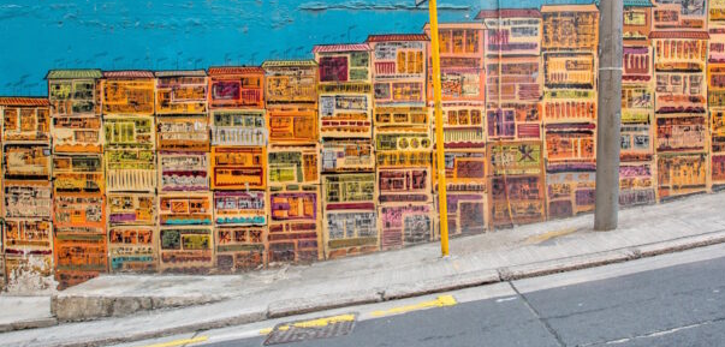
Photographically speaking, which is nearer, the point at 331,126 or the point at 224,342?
the point at 224,342

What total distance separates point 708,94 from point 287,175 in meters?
5.59

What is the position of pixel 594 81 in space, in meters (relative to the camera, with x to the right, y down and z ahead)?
(3.01, -1.20, 8.70)

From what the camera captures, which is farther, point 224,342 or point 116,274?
point 116,274

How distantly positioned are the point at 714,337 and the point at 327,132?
5211 mm

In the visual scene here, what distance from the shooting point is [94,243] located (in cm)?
887

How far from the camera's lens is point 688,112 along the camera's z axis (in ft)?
28.7

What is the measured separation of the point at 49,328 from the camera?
24.9 ft

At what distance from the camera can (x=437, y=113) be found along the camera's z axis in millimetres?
7673

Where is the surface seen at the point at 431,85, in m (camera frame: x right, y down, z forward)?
(0.88, -1.12, 8.61)

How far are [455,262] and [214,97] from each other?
3680mm

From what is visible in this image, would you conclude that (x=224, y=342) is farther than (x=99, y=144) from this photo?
No

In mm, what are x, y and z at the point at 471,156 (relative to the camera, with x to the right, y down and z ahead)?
(1406, -220, 8693)

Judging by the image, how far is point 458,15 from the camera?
8611mm

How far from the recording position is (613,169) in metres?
7.69

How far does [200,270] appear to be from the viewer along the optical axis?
346 inches

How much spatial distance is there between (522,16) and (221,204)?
4.55 meters

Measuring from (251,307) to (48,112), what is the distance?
4.04m

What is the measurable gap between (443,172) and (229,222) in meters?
2.94

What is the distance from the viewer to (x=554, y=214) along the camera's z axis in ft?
28.8

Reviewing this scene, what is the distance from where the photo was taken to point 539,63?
8.64 m
